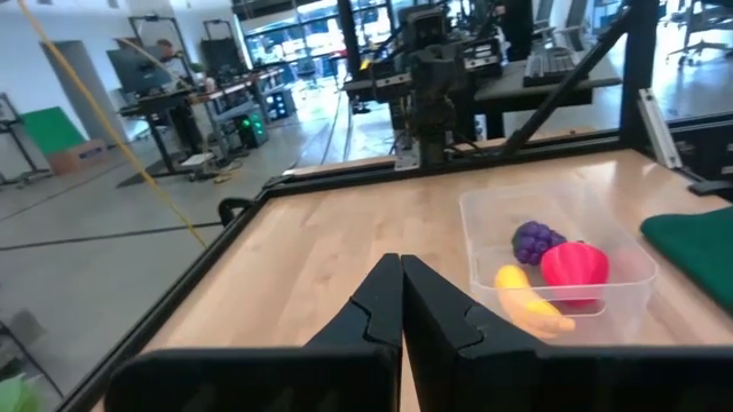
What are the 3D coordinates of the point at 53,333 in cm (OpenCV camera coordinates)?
(-171.9, 67.5, 199.4)

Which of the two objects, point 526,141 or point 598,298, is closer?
point 598,298

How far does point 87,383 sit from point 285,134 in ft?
16.217

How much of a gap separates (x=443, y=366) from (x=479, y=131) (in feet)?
3.676

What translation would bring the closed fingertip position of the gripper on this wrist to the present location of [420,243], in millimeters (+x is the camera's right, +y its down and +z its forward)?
(62, 28, 411)

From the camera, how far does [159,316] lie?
0.465 m

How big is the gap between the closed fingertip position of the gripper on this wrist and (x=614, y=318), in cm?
27.1

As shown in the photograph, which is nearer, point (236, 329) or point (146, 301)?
point (236, 329)

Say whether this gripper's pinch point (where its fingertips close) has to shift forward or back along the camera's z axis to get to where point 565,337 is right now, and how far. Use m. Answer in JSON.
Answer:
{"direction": "forward", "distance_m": 0.203}

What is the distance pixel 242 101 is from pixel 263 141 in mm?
622

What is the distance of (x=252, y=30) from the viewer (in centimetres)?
483.8

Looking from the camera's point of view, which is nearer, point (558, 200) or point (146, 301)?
point (558, 200)

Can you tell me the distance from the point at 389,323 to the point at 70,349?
2.422 m

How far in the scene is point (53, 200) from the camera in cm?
464.0

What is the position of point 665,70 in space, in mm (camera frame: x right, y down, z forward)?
(3303, -1552, 4087)

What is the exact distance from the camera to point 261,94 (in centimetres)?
505.9

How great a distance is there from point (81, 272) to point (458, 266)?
3.070 meters

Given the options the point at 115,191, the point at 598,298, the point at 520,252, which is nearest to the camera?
the point at 598,298

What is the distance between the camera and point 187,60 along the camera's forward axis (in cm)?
426.8

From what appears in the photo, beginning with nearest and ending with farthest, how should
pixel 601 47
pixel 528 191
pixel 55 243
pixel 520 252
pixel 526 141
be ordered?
pixel 520 252, pixel 528 191, pixel 601 47, pixel 526 141, pixel 55 243

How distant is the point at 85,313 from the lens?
212.5 cm

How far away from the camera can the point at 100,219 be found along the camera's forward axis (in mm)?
3621

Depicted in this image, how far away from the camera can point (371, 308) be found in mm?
72

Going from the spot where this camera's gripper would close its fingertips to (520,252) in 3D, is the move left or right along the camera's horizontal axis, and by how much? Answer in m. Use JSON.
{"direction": "right", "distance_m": 0.154}

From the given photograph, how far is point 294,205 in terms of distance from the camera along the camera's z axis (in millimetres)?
740

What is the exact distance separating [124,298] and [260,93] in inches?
139.65

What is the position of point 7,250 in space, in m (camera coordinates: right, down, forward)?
(-3.300, 0.370, 3.348)
